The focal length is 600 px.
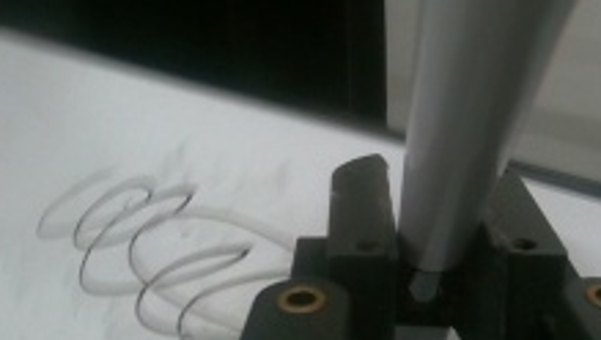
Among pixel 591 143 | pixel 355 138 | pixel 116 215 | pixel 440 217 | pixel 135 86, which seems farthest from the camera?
pixel 591 143

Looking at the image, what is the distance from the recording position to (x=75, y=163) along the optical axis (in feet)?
0.66

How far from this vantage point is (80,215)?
0.19 meters

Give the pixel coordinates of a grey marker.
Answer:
(473, 50)

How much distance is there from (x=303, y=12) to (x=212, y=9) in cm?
28.3

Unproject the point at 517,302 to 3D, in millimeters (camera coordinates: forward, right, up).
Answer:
(72, 27, -17)

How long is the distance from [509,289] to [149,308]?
108mm

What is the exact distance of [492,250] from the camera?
2.97 inches

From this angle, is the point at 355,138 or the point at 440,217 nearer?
the point at 440,217

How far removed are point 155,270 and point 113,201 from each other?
32 mm

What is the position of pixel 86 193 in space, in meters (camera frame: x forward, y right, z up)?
(0.190, -0.064, -0.007)

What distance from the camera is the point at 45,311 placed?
17.6 cm

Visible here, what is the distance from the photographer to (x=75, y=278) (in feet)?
0.57

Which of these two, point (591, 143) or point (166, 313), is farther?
point (591, 143)

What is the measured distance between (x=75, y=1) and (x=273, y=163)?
40.95 inches

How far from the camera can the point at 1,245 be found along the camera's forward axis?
20.0 centimetres

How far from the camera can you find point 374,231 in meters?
0.08

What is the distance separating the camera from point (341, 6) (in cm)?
160.7
